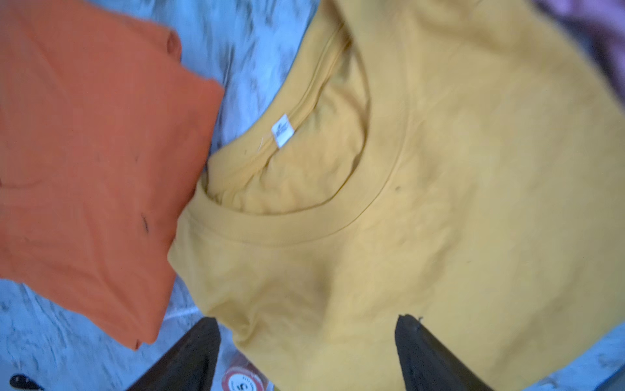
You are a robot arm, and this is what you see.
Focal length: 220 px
[request] how far is the mustard yellow t-shirt at (437,200) off the gripper centerline, left or right? [centimeters]
[reply] right 7.3
[request] What's the approach-axis offset to the white label at (283,131) from the fingertips? [centimeters] Just the number.
[reply] 8.9
[request] need to line up on the white label at (283,131), how much each way
[centimeters]
[reply] left 1.7; up 6.1
[request] The mustard yellow t-shirt at (437,200) — how far ahead of the fingertips along the approach axis? [centimeters] Just the number.
[reply] 4.9
